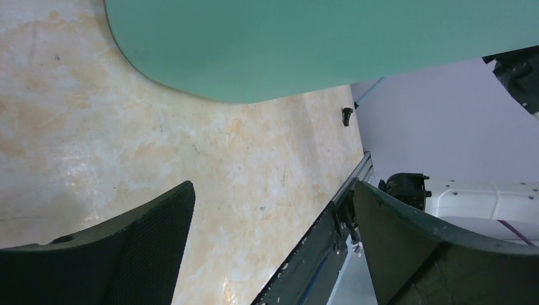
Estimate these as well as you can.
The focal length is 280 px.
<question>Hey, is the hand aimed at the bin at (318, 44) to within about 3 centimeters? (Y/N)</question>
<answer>N</answer>
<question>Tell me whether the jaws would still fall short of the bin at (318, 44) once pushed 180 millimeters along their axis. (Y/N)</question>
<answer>N</answer>
